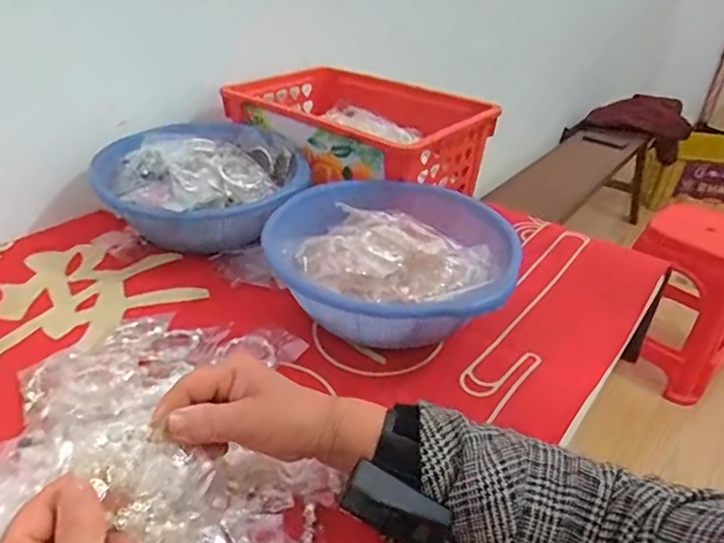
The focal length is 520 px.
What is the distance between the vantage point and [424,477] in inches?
13.43

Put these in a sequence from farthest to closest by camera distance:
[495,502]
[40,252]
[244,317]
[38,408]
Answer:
1. [40,252]
2. [244,317]
3. [38,408]
4. [495,502]

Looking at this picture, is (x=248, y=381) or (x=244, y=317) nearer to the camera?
(x=248, y=381)

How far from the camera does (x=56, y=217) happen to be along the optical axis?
73.0 centimetres

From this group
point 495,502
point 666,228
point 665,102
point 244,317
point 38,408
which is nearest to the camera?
point 495,502

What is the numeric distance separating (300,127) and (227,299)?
10.86 inches

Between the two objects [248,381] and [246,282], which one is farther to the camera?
[246,282]

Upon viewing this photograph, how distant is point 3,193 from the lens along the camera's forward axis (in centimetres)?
74.7

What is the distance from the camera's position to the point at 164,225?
1.929 ft

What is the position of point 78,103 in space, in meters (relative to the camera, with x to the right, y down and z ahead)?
(-0.404, -0.239, 0.744)

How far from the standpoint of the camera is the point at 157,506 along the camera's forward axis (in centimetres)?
31.4

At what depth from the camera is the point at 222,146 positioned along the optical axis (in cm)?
69.6

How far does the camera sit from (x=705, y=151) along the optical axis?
6.377ft

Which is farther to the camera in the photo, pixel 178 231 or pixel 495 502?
pixel 178 231

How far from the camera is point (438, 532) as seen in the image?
32.2 cm

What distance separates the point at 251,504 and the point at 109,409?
151mm

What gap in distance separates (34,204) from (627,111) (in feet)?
6.118

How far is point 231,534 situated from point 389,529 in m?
0.115

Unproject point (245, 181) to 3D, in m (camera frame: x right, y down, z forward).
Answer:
(-0.144, -0.112, 0.648)

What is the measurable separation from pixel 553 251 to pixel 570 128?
153.6 cm

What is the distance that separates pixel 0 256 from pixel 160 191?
0.732ft

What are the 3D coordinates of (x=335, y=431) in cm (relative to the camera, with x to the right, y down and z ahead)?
(-1.8, 10.8, 35.2)

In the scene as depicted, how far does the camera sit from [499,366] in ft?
1.718
